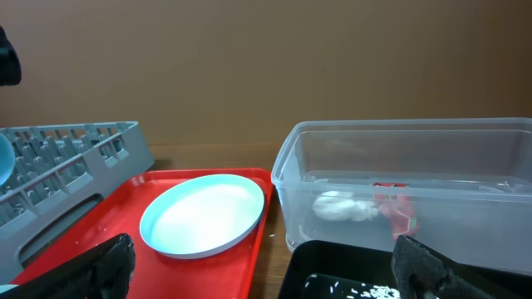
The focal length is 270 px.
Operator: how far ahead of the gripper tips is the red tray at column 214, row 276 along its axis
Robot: 147 mm
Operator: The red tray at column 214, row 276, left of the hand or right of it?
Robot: Left
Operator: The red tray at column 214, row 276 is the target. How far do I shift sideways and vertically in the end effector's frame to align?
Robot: Left 57 mm; down 191 mm
